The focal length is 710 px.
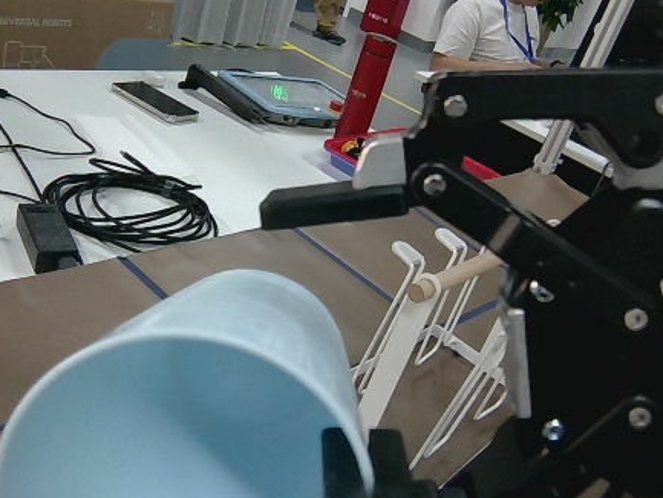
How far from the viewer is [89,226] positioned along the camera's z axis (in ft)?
2.841

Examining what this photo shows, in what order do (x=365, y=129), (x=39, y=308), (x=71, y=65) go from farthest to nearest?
1. (x=71, y=65)
2. (x=365, y=129)
3. (x=39, y=308)

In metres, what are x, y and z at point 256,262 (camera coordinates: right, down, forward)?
(-0.083, 0.015, 0.787)

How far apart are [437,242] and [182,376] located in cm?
79.7

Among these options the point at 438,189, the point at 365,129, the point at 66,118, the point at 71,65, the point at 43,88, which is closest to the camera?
the point at 438,189

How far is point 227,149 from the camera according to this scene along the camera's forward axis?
4.038ft

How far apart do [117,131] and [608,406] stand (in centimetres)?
107.7

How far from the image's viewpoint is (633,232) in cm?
18.3

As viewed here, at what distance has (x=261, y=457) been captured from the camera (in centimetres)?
19.4

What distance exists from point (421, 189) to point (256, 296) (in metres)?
0.051

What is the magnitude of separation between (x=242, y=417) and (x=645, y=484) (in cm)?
10.8

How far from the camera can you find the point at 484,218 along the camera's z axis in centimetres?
18.5

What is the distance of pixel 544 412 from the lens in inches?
7.68

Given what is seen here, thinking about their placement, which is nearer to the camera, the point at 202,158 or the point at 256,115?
the point at 202,158

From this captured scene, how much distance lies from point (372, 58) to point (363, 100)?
0.270ft

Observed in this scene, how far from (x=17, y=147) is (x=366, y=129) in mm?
674

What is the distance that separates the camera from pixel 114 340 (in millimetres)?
142

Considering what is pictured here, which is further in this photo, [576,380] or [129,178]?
[129,178]

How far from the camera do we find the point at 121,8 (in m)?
2.970

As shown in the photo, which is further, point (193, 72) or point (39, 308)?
point (193, 72)

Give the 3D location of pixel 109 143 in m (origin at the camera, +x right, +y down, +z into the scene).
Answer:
(-0.349, -0.166, 1.104)

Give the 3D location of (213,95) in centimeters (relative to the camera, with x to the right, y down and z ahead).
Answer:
(-23.9, -31.0, 142.2)

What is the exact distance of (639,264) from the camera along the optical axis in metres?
0.184
